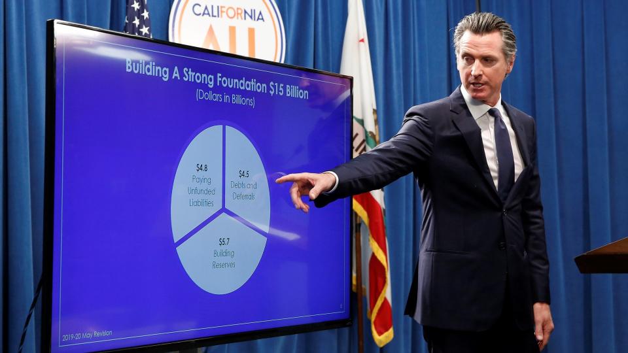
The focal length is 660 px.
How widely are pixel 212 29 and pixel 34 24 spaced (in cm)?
82

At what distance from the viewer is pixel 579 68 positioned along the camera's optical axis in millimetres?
4352

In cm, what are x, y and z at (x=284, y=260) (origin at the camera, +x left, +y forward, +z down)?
(11, 248, 32)

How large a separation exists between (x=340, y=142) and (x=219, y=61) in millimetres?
645

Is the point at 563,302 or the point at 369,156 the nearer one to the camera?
the point at 369,156

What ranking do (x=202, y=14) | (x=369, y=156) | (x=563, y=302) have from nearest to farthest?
1. (x=369, y=156)
2. (x=202, y=14)
3. (x=563, y=302)

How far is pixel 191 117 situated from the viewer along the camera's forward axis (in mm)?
2248

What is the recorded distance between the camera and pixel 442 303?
6.49 ft

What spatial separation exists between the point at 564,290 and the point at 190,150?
2.97 metres

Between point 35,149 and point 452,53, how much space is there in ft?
9.08

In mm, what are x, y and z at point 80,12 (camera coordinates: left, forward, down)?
(978, 2748, -688)

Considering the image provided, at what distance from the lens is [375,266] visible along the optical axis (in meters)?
3.39

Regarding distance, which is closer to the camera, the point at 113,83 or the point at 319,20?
the point at 113,83

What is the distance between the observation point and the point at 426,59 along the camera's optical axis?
4168 millimetres

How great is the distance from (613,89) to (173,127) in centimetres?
322

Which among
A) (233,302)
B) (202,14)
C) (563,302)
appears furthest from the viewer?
(563,302)

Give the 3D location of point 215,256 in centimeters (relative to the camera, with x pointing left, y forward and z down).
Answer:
(34, 228, 28)

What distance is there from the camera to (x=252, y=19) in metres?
3.28

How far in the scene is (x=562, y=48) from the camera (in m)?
4.40

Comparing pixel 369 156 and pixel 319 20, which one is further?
pixel 319 20

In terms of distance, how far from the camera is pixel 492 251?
1.98 meters

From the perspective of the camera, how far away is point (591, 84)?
4.31 meters

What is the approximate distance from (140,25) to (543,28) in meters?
2.83
